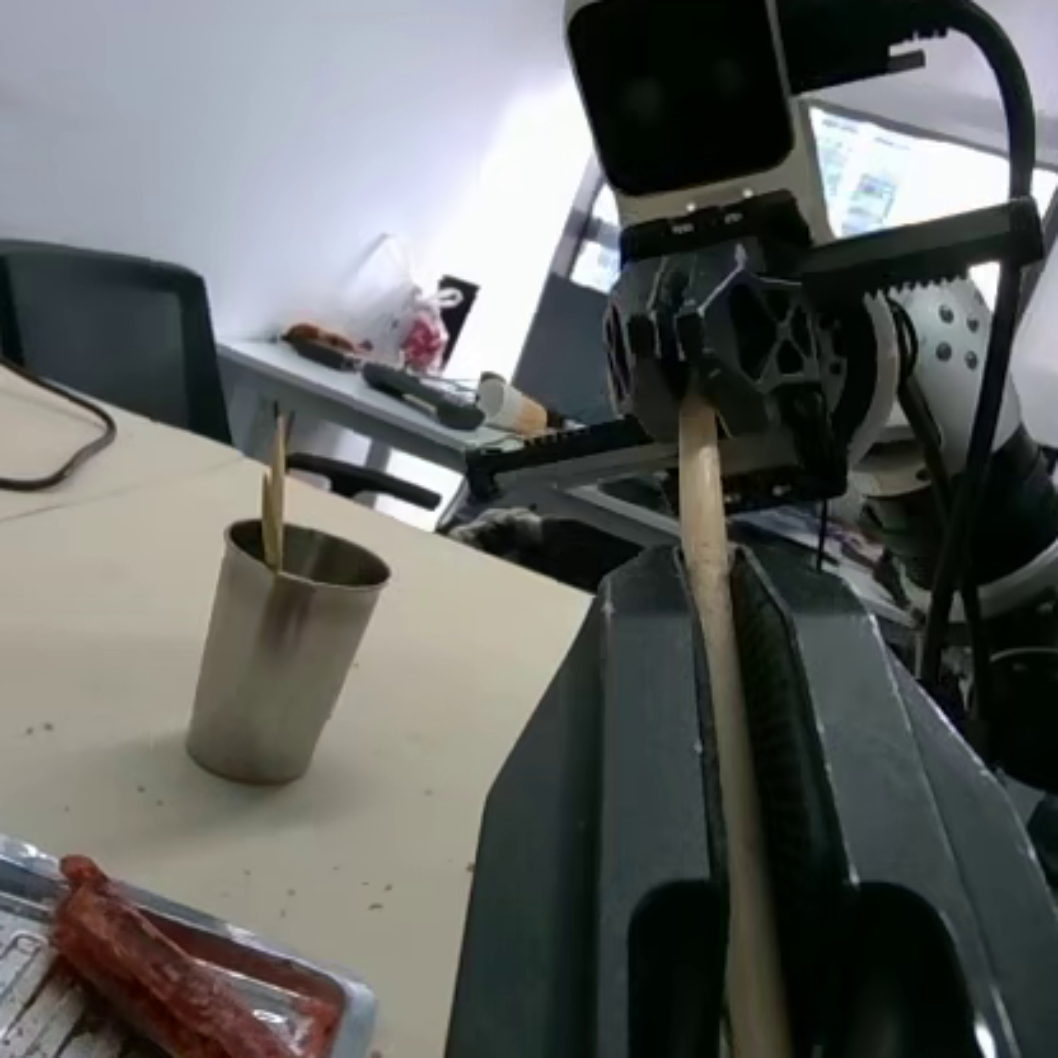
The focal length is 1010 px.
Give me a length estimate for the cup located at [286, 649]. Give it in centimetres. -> ~10.2 centimeters
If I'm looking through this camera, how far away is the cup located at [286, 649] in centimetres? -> ~36.7 centimeters
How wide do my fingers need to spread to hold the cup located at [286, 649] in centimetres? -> ~5.4 centimeters
